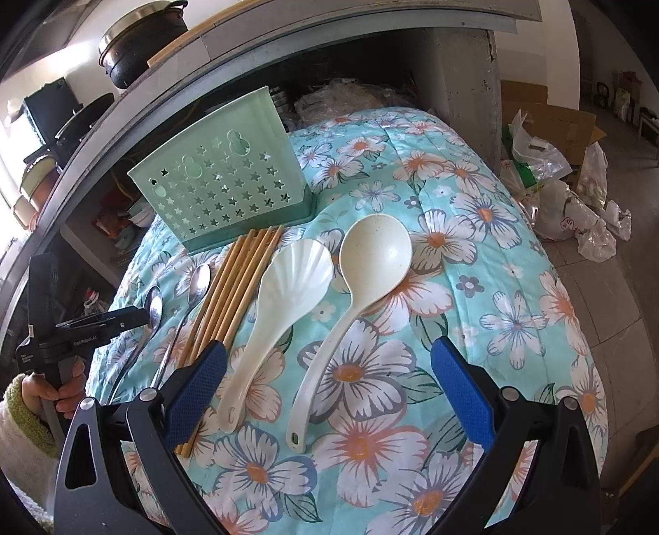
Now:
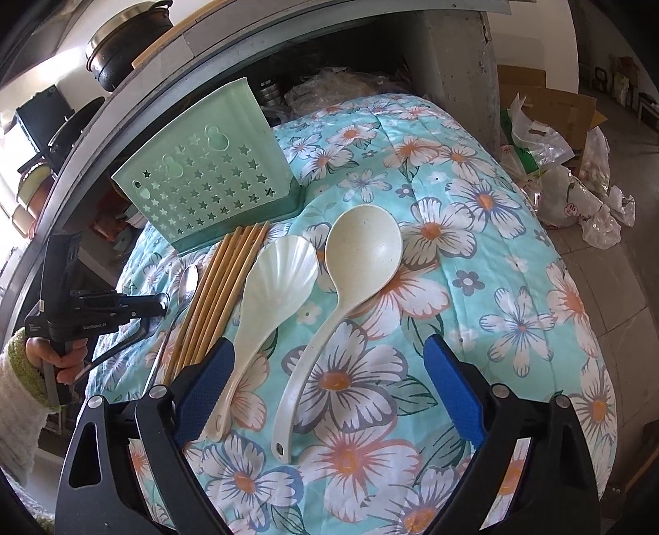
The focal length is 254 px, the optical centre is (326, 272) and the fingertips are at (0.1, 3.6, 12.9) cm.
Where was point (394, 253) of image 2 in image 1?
[404, 258]
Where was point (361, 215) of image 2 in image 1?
[373, 223]
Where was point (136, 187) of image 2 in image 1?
[153, 184]
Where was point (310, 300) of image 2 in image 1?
[325, 300]
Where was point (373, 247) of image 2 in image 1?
[384, 253]
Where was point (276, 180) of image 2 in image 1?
[292, 186]
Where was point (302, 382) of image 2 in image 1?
[319, 375]
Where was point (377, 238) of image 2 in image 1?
[387, 244]
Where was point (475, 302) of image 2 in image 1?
[476, 303]
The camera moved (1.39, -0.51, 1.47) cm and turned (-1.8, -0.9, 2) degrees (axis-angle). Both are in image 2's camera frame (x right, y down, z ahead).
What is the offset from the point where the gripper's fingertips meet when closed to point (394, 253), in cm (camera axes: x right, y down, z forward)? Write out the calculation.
Match in image 1: (404, 258)
Lens distortion: too large to triangulate
Depth ≈ 15.3 cm
Right of the camera = (x − centre x) × depth ÷ focal length = (394 − 326) × 15.3 ÷ 254 = 4.1 cm
Down from the camera = (y − centre y) × depth ÷ focal length = (253 − 272) × 15.3 ÷ 254 = -1.1 cm
Offset = (right, down, depth) − fingertips = (4.1, -1.1, 15.3) − (0.1, 3.6, 12.9) = (4.0, -4.7, 2.4) cm
Between the fingers? no
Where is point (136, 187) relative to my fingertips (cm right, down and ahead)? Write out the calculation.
Match in image 1: (153, 184)
Lens distortion: too large to triangulate
Depth ≈ 21.5 cm
Right of the camera ≈ -21.4 cm
Down from the camera ≈ -9.6 cm
Offset = (right, down, depth) − fingertips = (-21.4, -9.6, 21.5) − (0.1, 3.6, 12.9) = (-21.5, -13.2, 8.6) cm
Between the fingers? no
